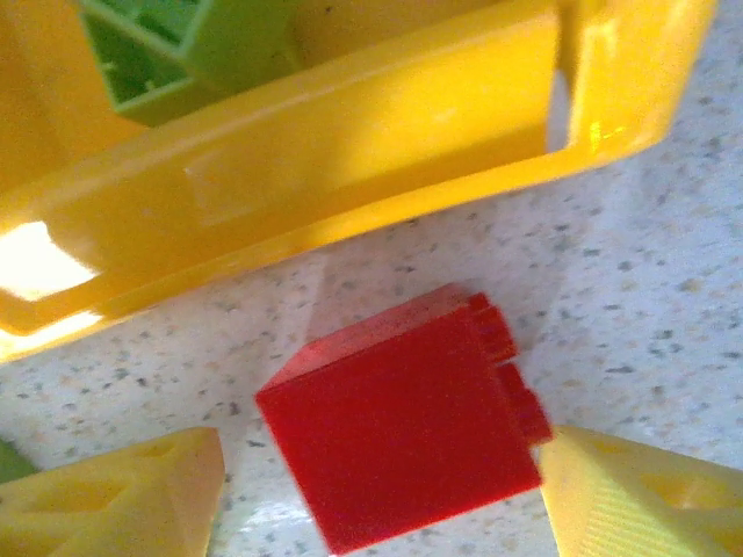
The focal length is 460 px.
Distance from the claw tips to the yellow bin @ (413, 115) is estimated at 6.6 centimeters.
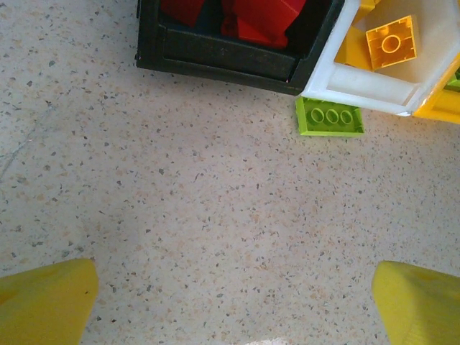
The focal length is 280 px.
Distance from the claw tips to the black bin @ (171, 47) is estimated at 13.8 centimeters.
